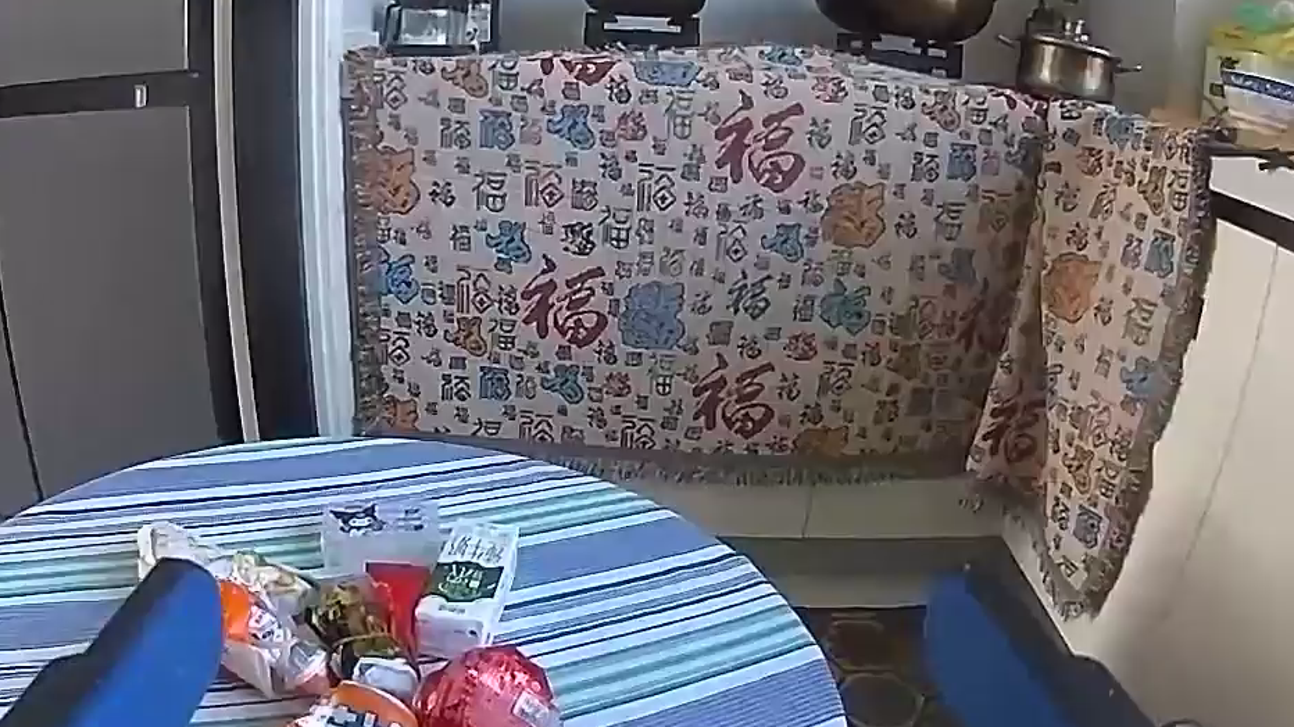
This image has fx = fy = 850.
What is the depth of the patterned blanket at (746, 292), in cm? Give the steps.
Physical span ≈ 61.2 cm
Opposite edges: (699, 474), (809, 51)
Span in pixels = √((809 - 699)² + (474 - 51)²) = 437 px
Distance from the camera = focal length · physical span / span in pixels = 850 · 61.2 / 437 = 119.0 cm
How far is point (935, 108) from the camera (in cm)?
103.9
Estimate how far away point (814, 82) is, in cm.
103.9
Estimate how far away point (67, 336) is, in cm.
123.2
